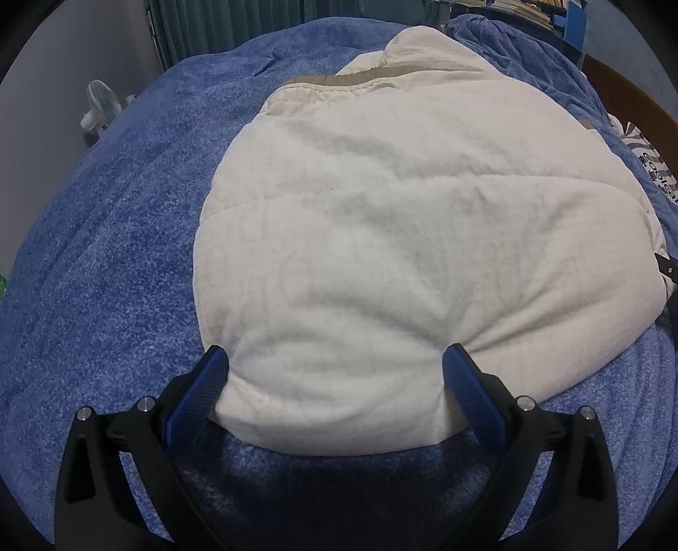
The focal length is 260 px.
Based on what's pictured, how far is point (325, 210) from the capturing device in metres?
0.120

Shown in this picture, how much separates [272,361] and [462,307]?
86 mm

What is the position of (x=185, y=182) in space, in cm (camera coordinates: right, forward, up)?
(-14.0, 20.2, 8.8)

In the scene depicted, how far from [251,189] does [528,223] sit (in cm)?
15.0

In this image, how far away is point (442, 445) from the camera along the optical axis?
0.099 m

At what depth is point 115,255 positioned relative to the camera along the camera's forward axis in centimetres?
15.9

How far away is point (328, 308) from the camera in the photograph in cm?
10.5

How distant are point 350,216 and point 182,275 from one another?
11.5 cm

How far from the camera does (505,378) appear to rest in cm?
9.9

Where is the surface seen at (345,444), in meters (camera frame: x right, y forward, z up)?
(0.004, 0.098, -0.073)

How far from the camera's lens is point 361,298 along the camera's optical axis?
106 mm

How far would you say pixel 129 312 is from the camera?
0.432ft

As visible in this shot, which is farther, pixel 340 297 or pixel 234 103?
pixel 234 103

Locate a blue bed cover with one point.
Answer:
[105,237]

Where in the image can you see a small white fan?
[99, 109]

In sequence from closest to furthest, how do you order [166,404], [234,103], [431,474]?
[166,404] < [431,474] < [234,103]

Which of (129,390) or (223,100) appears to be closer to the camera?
(129,390)

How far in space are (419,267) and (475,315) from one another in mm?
35

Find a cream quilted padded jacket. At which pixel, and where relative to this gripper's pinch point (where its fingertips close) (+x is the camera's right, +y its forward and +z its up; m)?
[402, 221], offset (0.030, -0.017, 0.060)

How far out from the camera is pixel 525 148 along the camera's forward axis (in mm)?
114
